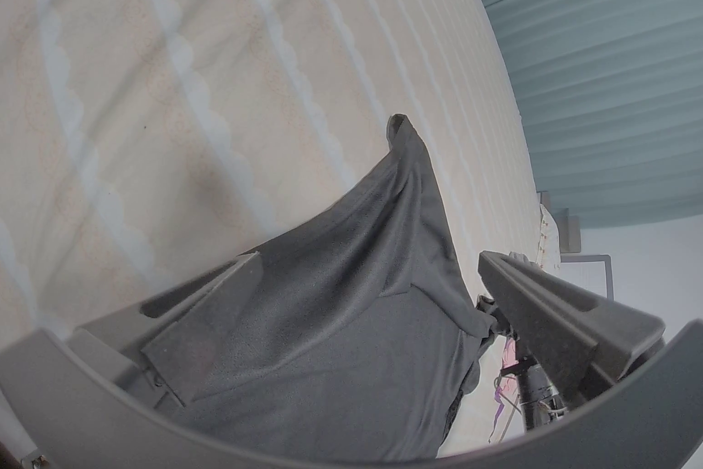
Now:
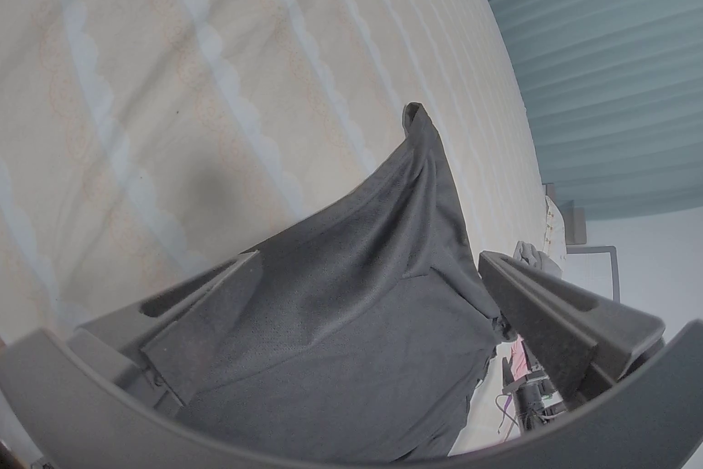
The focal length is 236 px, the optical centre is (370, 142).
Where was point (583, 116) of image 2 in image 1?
[577, 124]
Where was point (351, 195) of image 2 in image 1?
[327, 212]
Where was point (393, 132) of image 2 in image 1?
[375, 145]
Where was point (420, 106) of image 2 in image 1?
[404, 118]
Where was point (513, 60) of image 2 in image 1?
[508, 67]
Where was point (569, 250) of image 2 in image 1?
[563, 258]
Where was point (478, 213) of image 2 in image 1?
[467, 225]
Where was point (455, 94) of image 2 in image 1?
[445, 103]
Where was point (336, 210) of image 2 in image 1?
[310, 227]
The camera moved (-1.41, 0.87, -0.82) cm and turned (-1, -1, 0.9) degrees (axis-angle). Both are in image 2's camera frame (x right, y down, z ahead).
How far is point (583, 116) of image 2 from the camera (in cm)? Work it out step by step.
In image 1: (577, 124)
Lens distortion: too large to triangulate
Depth by eye: about 113.0 cm
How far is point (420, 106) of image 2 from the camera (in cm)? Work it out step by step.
In image 1: (404, 118)
Lens distortion: small
Without the rotation = (404, 118) rotated by (1, 1, -0.9) degrees = (408, 113)
Shift in x = 408 - 420 = -12 px
Pixels from centre = 408 - 370 = 38 px
Depth = (focal length * move right - pixels from centre * move ahead) / shift = (236 * (-1.41) - 38 * (-0.82)) / (-12) = (-332.76 - (-31.16)) / (-12) = -301.6 / (-12) = 25.1 cm
